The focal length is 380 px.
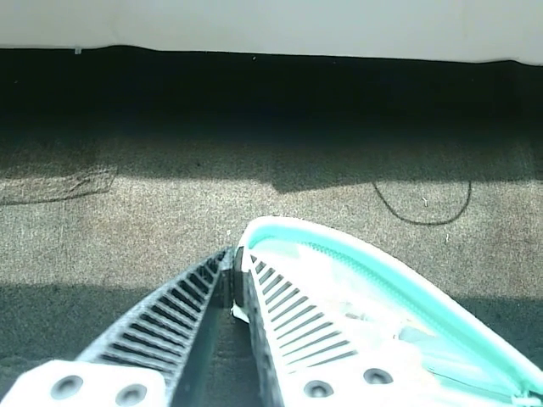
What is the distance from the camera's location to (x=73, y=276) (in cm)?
25.3

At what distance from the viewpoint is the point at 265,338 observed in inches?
3.71

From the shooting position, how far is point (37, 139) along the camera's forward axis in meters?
0.253

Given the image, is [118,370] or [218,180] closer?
[118,370]

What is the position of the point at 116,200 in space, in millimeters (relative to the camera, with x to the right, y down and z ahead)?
(-96, 2, 254)

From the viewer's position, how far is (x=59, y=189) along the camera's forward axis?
0.831 ft

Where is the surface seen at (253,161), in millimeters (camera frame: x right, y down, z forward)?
(-6, -24, 263)

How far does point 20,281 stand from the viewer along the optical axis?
0.820 ft

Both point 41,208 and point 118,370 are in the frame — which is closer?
point 118,370

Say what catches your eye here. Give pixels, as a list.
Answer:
- pouch (382,297)

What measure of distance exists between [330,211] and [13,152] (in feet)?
0.696

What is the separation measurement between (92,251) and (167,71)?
0.424ft

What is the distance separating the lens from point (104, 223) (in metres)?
0.254

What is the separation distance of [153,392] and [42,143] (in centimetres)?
23.2

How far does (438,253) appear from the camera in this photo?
10.36 inches

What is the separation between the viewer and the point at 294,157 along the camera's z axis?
26.5cm

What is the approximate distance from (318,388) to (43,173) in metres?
0.241
